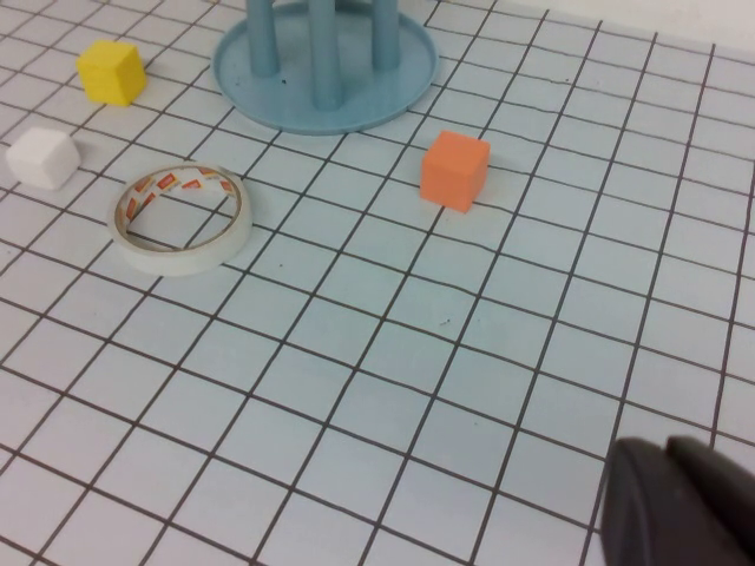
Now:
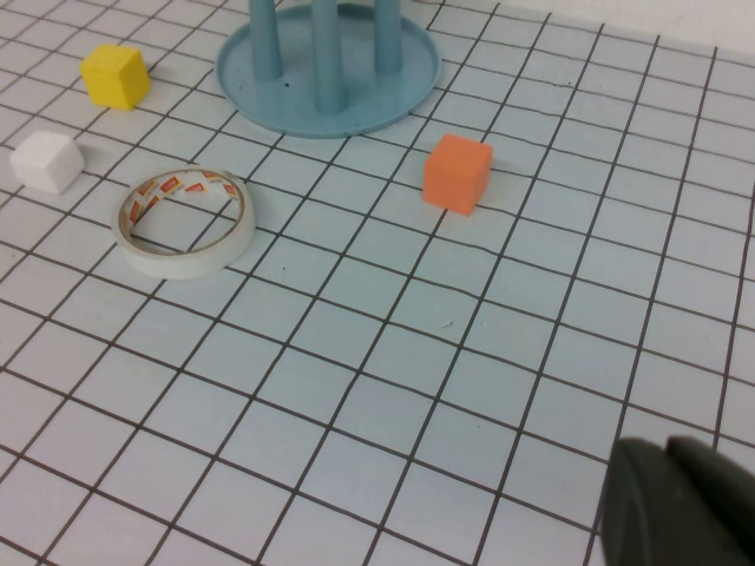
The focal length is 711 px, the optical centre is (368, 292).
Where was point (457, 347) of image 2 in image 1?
[454, 344]
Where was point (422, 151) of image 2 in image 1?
[420, 148]
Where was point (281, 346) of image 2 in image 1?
[278, 343]
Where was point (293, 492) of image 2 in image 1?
[289, 489]
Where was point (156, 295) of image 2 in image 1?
[152, 292]
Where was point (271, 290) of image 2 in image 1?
[268, 287]
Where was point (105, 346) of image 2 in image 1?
[101, 343]
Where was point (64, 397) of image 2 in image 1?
[60, 395]
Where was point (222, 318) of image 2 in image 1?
[219, 316]
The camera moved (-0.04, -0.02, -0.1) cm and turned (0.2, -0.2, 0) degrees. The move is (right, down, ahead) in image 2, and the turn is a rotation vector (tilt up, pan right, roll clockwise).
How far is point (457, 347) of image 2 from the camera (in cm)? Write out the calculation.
Match in image 1: (454, 344)
Lens distortion: small
Corrected for the turn = (454, 344) rotated by (-0.2, 0.2, 0) degrees = (457, 347)
Parallax in x = 457 − 457 = 0 px, too small to triangulate
Estimated depth ≈ 42.2 cm
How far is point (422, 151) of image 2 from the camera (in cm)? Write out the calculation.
Match in image 1: (420, 148)
Lens distortion: small
Corrected for the turn = (420, 148) rotated by (-0.2, 0.2, 0) degrees = (422, 151)
Parallax in x = 422 − 422 = 0 px, too small to triangulate
Estimated depth ≈ 53.9 cm
